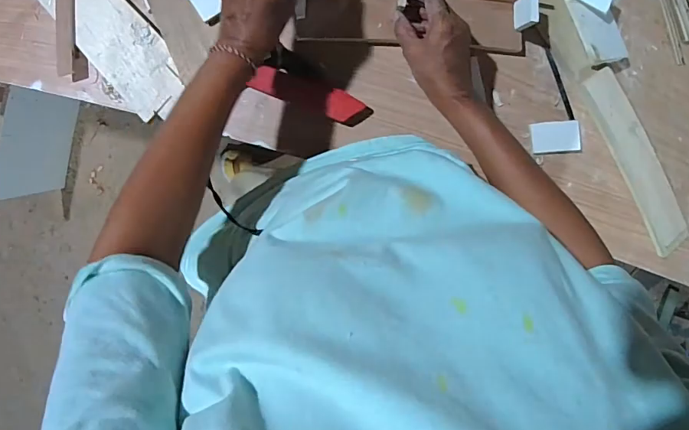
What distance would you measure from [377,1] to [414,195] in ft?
0.890

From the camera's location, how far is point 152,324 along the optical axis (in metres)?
0.252

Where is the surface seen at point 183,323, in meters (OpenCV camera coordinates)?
(-0.101, 0.068, 0.279)

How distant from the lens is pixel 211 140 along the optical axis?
37.0 centimetres

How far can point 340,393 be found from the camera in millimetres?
202

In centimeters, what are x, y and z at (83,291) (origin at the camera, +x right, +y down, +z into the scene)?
(-16.8, 4.8, 26.8)

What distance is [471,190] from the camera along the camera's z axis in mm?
325

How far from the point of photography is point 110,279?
0.889 feet

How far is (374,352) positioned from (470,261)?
8.3 centimetres

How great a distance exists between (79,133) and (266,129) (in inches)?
41.69

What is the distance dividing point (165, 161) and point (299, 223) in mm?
127

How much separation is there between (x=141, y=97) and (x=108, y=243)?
0.240m

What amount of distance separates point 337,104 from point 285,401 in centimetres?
35.2

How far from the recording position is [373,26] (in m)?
0.483

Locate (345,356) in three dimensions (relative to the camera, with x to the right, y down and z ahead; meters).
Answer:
(0.000, 0.066, 0.213)

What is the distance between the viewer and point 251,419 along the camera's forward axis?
19.6 cm

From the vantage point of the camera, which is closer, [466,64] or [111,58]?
[466,64]

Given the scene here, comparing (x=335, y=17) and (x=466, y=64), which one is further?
(x=335, y=17)

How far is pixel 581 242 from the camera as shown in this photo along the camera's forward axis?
1.155ft

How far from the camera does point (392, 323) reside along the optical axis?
232mm
